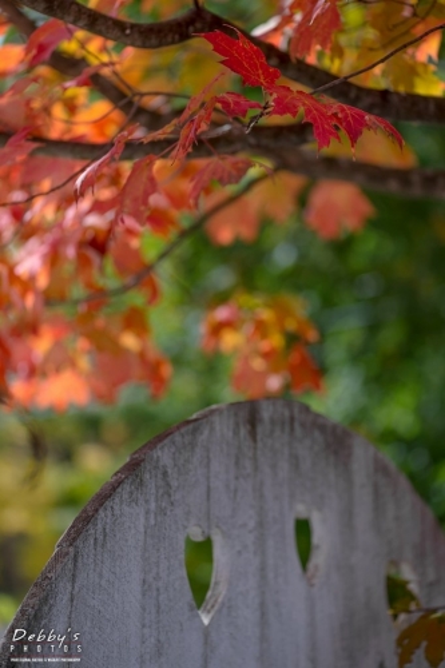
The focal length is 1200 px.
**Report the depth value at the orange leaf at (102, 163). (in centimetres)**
I'd say 110.2 centimetres.

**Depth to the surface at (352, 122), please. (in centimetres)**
The surface at (352, 122) sits about 102.6 centimetres away.

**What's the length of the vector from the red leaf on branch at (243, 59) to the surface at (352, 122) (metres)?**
Around 0.107 metres.

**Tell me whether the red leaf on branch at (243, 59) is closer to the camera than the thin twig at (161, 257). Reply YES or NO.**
YES.

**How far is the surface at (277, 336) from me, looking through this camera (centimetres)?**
207.8 centimetres or so.

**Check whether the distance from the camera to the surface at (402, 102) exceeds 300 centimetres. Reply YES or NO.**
NO.

